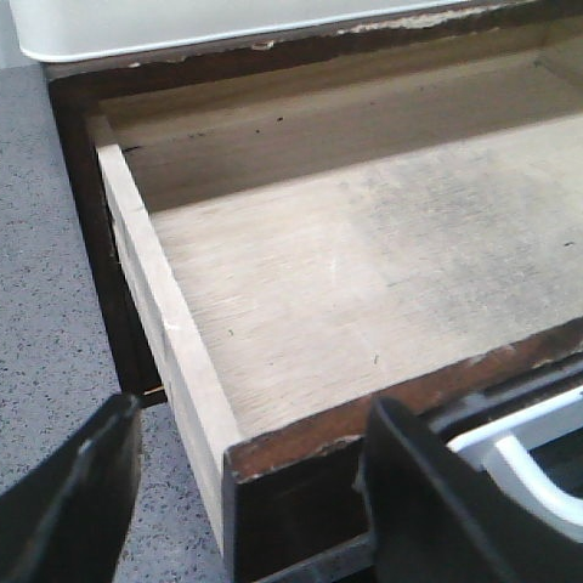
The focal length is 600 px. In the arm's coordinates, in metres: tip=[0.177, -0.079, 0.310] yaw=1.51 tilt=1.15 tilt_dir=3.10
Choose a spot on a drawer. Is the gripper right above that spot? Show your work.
Drawer: pixel (406, 224)
Spot straight below the gripper: (253, 506)
Error right in the picture ≈ 0.077 m
Error up in the picture ≈ 0.176 m
Picture right, in the arm's axes = (cos(yaw), sin(yaw)) = (cos(1.51), sin(1.51)) = (0.061, 0.998)
Picture up, in the arm's axes = (-sin(yaw), cos(yaw)) = (-0.998, 0.061)
Move = error right × picture right + error up × picture up = 0.077 × (0.061, 0.998) + 0.176 × (-0.998, 0.061) = (-0.171, 0.088) m
Goal = tip + move = (0.177, -0.079) + (-0.171, 0.088) = (0.006, 0.009) m
Length of the move = √((-0.171)² + 0.088²) = 0.192 m
Lined up (within 0.02 m)? 0.192 ≥ 0.02, so no
